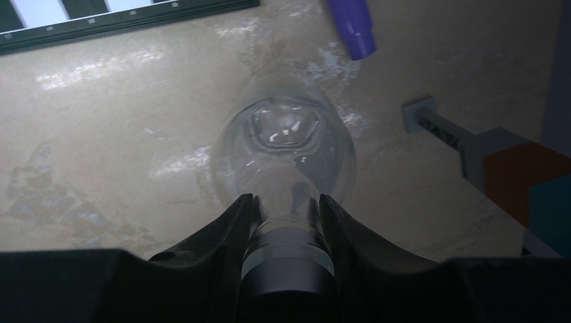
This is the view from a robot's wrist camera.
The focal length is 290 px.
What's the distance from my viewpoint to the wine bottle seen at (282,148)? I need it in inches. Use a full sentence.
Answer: From the viewpoint of this photo, the wine bottle seen at (282,148) is 6.3 inches away.
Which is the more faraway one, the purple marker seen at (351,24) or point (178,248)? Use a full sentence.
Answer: Depth comparison of the purple marker seen at (351,24) and point (178,248): the farther is the purple marker seen at (351,24).
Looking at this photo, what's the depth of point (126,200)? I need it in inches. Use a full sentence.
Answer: Point (126,200) appears at a camera distance of 13.3 inches.
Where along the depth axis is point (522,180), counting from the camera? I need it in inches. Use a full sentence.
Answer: Seen from the camera, point (522,180) lies at a depth of 6.3 inches.
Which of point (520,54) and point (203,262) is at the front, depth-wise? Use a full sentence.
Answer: Comparing point (520,54) with point (203,262), the nearer to the camera is point (203,262).
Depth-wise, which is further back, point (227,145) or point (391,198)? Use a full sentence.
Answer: Out of point (227,145) and point (391,198), the one further from the camera is point (391,198).
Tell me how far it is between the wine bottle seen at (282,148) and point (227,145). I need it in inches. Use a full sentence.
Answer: Measured point to point, the wine bottle seen at (282,148) and point (227,145) are 1.2 inches apart.
